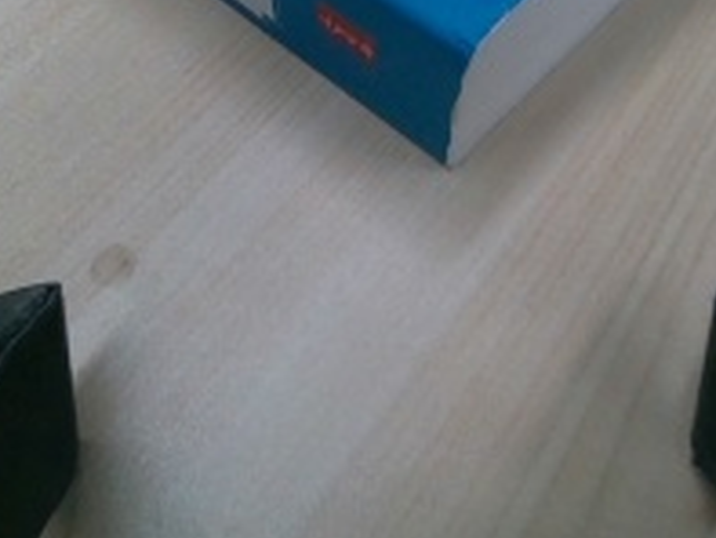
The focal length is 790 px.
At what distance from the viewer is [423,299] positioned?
0.371 feet

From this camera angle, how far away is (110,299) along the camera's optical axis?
0.360 feet

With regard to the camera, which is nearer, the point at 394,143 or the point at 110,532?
the point at 110,532

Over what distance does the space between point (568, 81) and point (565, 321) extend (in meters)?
0.043

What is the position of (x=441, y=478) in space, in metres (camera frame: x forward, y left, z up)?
(0.103, -0.011, -0.027)

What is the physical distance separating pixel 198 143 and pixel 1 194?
0.100ft

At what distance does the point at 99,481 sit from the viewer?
0.099 metres

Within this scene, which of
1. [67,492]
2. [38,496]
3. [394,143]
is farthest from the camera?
[394,143]

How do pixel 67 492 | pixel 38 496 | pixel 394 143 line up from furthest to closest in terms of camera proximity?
pixel 394 143
pixel 67 492
pixel 38 496

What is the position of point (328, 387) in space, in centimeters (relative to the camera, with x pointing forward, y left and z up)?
(10.7, 0.4, -1.6)

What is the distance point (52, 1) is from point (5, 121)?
0.025 meters

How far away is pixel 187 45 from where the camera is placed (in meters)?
0.130

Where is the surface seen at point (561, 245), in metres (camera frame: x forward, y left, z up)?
(0.118, -0.030, 0.003)

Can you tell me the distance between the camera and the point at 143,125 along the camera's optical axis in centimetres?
12.3

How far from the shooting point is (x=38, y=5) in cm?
13.2

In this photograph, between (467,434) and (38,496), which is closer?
(38,496)

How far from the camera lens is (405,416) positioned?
10.6 cm

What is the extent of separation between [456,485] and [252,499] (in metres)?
0.026

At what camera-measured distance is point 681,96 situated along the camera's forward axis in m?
0.132

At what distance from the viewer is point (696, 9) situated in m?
0.140

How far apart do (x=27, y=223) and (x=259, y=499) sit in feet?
0.175

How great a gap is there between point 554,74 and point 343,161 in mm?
39

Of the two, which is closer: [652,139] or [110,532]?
[110,532]
